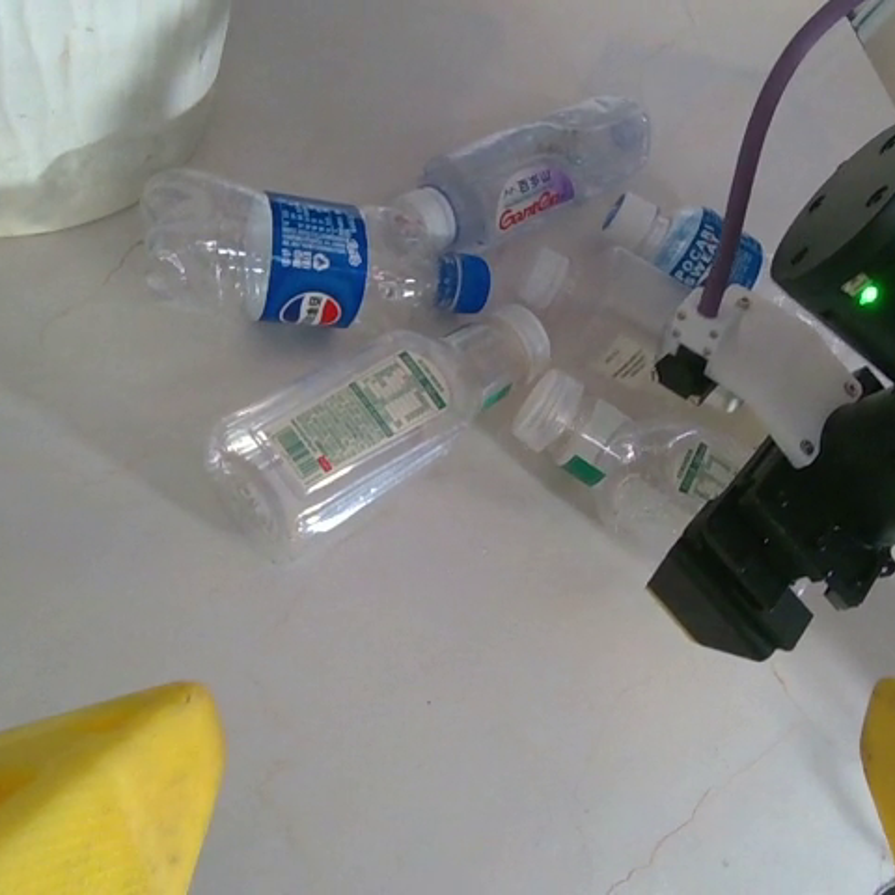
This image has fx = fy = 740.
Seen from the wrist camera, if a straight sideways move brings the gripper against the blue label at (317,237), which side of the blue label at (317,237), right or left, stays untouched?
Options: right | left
left
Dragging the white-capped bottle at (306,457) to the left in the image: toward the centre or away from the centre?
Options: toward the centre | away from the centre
away from the centre
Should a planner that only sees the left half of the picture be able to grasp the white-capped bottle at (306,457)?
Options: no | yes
yes
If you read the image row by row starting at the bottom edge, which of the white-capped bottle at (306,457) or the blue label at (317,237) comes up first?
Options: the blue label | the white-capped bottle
the white-capped bottle
